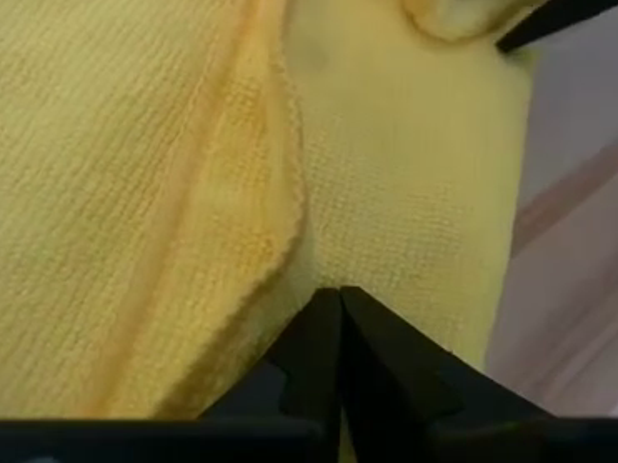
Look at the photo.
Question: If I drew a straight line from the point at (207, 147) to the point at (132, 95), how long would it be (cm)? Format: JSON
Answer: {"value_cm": 1.7}

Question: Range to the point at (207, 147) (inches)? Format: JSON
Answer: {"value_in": 4.1}

